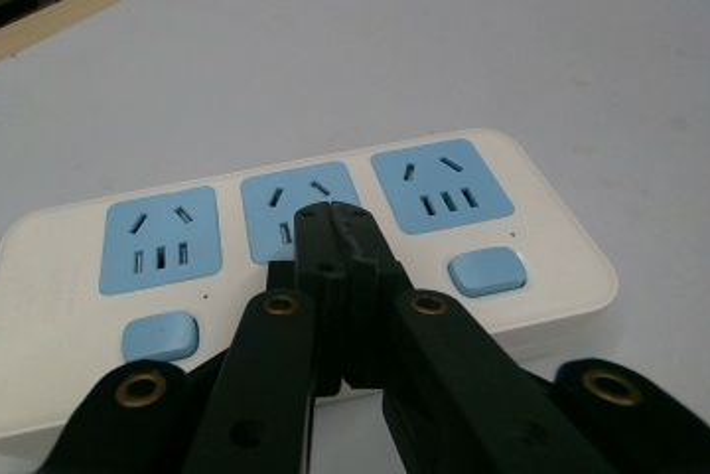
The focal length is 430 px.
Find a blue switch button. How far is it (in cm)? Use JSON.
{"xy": [486, 271], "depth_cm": 10.9}
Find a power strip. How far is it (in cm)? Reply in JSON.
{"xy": [129, 273], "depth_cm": 11.9}
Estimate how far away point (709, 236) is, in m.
0.144
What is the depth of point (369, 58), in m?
0.223
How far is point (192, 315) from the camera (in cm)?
11.0
